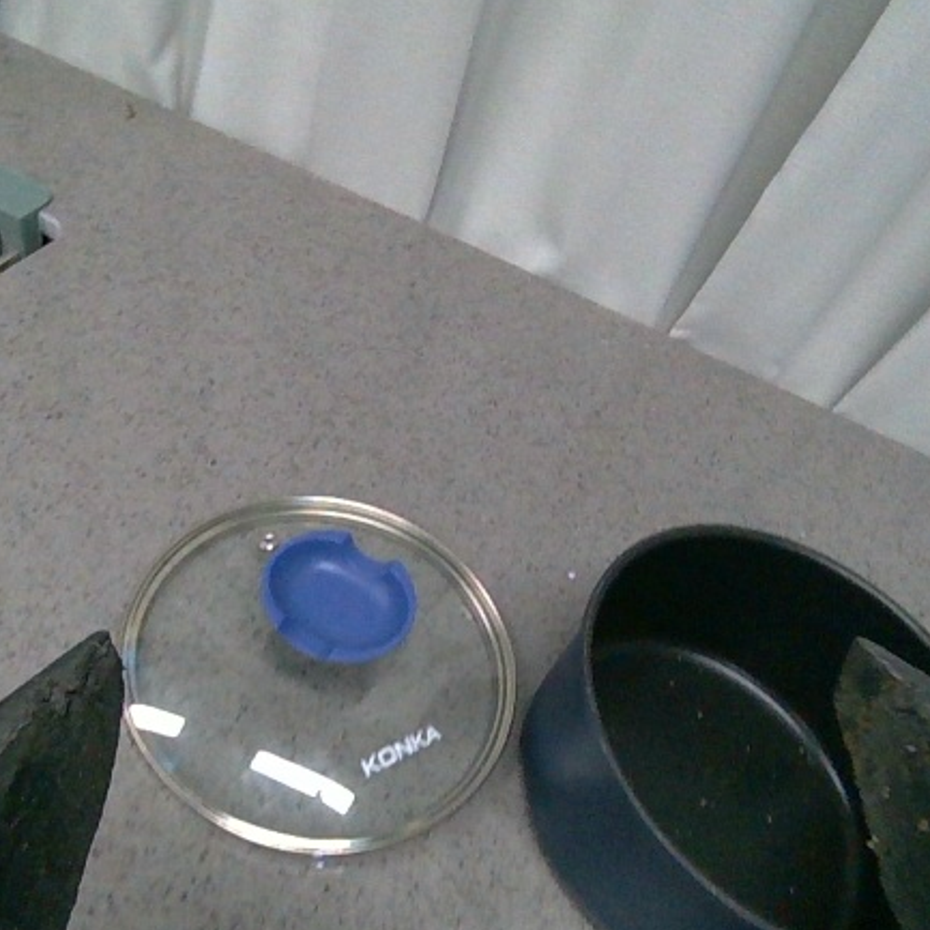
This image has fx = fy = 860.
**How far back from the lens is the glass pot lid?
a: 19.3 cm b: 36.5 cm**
b

